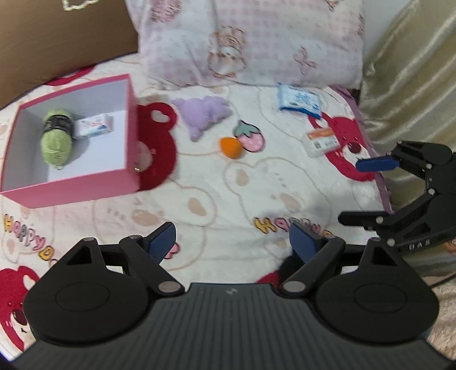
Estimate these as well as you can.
[request] The orange sponge @ [231, 147] — how wide is it in reality? Reply in plain English.
[reply] Maybe 5.0 centimeters.
[request] From this vantage point, how far off is the pink box @ [85, 185]? Reply in plain English.
[reply] The depth is 28.2 centimeters.
[request] Find the depth of the blue wipes pack @ [299, 100]. Reply in plain English.
[reply] Looks like 51.2 centimeters.
[request] Length of the straight line joining the pink checked pillow @ [251, 43] and the blue wipes pack @ [299, 100]? Reply in plain English.
[reply] Roughly 19.3 centimeters in a straight line.
[request] Can you tell how far the green yarn ball @ [56, 137] is from the camera? Reply in plain English.
[reply] Depth: 30.3 centimeters.
[request] How long would a straight line from the green yarn ball @ [56, 137] to the small white tissue pack @ [95, 125] be? Reply in plain English.
[reply] They're about 9.4 centimeters apart.
[request] What's the z-distance of the orange label @ [322, 141] from the camera? Reply in plain English.
[reply] Close to 46.5 centimeters.
